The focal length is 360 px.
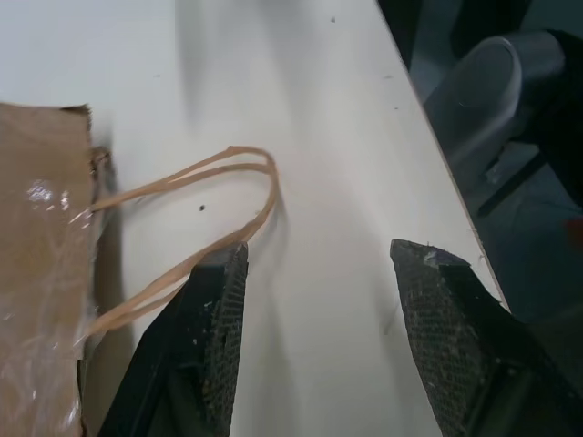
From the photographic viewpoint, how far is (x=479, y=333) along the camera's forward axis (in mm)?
61

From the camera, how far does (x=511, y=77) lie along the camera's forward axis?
0.331 meters

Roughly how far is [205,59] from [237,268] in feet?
0.594

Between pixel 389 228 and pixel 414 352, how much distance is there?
0.073m

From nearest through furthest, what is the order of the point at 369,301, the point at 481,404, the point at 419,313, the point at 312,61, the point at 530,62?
the point at 481,404
the point at 419,313
the point at 369,301
the point at 312,61
the point at 530,62

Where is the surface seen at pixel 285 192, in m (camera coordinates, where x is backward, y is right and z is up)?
(-0.167, -0.003, 0.013)

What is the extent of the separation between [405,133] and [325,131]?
0.039 m

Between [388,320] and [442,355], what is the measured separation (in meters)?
0.065

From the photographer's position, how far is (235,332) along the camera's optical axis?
3.16 inches

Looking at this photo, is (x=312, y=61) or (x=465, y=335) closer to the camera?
(x=465, y=335)

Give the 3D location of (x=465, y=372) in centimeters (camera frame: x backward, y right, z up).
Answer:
(-6.3, 3.1, -2.7)

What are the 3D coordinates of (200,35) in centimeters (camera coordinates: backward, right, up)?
(-23.5, -6.0, 12.3)

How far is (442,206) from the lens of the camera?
15.2 cm

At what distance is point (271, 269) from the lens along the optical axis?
15.3 centimetres

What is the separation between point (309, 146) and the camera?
178mm

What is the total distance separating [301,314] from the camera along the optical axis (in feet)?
0.470

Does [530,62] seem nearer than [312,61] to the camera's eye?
No

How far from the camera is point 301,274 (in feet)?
0.493

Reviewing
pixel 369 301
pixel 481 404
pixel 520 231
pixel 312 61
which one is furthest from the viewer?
pixel 520 231

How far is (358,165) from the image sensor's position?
0.168 metres

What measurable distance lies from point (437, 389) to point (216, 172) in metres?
0.134

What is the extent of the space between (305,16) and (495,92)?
226mm

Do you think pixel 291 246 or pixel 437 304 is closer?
pixel 437 304
